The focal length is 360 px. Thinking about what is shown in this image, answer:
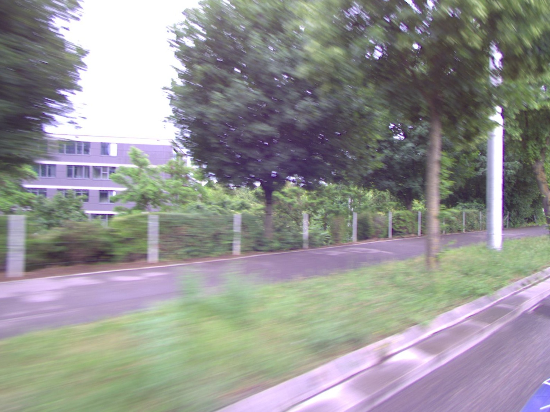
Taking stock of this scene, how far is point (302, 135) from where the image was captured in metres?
11.4

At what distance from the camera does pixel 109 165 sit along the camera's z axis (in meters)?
56.1

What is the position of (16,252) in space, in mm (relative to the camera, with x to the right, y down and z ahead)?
(-4680, 810, 6450)

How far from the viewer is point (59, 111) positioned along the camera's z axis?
26.3 feet

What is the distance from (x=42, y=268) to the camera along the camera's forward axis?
22.5ft

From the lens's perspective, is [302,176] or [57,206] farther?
[57,206]

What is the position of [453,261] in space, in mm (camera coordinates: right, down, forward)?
(4108, 1236, 8577)

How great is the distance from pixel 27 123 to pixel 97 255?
3061 mm

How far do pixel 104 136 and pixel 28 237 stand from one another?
55.1 m

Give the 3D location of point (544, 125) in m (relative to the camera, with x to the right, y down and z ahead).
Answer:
(10.20, -2.95, 14.16)

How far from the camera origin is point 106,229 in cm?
779

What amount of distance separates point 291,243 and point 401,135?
41.7ft

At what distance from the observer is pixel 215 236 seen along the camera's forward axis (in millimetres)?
9541

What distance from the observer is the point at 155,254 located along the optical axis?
821 cm

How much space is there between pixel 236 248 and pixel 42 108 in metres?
5.43

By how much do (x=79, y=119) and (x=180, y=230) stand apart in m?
3.28

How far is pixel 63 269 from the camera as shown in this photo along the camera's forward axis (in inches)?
277

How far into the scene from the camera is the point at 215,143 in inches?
474

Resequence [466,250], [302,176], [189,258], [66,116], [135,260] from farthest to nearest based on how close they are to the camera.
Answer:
1. [302,176]
2. [466,250]
3. [189,258]
4. [135,260]
5. [66,116]

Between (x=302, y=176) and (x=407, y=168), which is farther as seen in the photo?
(x=407, y=168)

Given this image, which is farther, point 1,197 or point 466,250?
point 1,197

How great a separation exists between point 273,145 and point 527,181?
2317 centimetres

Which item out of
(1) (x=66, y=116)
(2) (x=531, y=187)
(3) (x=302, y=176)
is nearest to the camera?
(1) (x=66, y=116)
